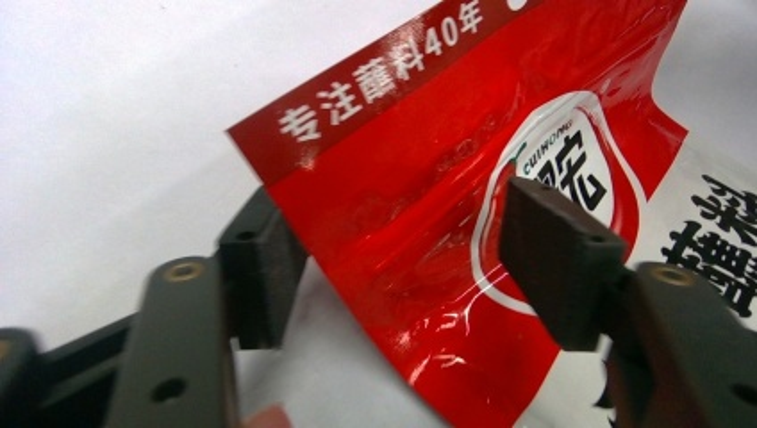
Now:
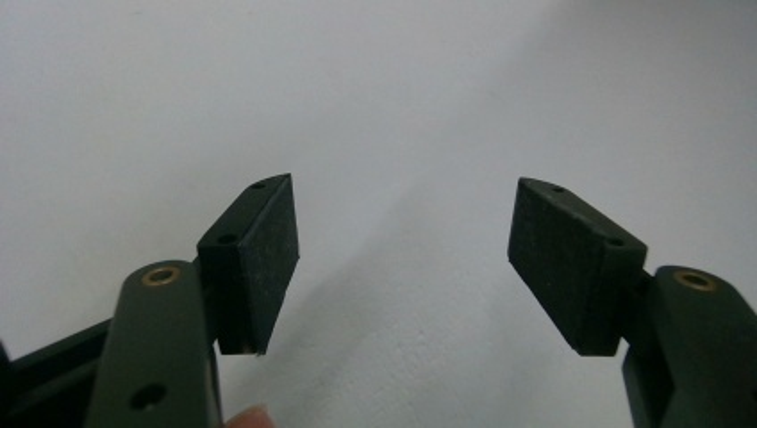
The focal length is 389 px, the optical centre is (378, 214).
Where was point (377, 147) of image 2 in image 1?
hidden
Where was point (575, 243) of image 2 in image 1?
on the gripper
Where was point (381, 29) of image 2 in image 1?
[347, 37]
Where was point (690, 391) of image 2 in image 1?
on the gripper
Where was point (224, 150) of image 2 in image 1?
[107, 234]
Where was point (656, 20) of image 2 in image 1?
[683, 29]
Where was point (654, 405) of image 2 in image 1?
on the gripper
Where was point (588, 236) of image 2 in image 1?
on the gripper
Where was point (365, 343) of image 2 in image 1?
out of view
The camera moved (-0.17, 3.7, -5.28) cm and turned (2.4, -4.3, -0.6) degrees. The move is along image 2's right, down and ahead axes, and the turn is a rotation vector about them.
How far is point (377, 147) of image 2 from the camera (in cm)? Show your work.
Match in image 1: hidden, so can't triangulate
Estimated depth: about 17.5 cm
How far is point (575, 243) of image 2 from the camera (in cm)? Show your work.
Match in image 1: it moves with the camera, so can't triangulate
Estimated depth: about 8.3 cm
